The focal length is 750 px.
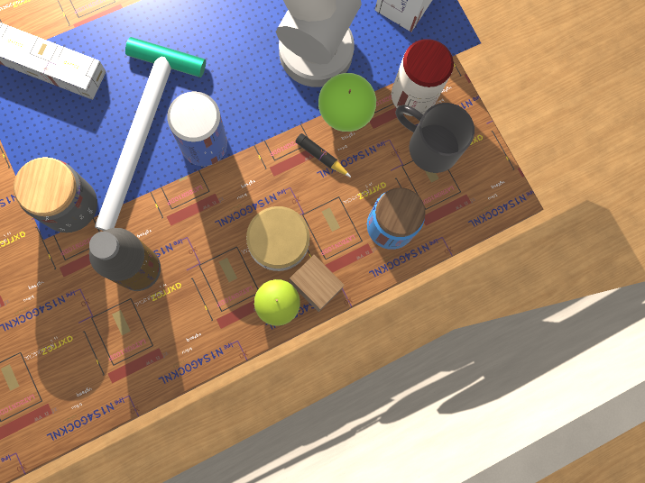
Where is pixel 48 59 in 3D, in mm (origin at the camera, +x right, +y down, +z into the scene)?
(-376, -251, 1023)

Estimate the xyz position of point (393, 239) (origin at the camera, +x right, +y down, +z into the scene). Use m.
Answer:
(0.092, -0.003, 0.960)

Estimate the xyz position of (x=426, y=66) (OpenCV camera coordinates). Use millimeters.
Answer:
(133, -226, 958)

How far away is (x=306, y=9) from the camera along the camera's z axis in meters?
0.907

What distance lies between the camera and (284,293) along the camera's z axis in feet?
3.176

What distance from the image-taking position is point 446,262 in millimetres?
1987

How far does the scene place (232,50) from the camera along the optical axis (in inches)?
42.46

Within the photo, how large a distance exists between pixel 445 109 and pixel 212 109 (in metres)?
0.312

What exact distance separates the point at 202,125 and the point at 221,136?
5.2 centimetres

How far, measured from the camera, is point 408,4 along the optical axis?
1.030 m

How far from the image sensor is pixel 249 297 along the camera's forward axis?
101.9 cm

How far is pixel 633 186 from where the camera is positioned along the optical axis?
2047mm

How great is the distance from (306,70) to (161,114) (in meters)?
0.214

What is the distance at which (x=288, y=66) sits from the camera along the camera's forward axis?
104.4cm

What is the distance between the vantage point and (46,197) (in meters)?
0.916

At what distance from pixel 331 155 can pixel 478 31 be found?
1.237m
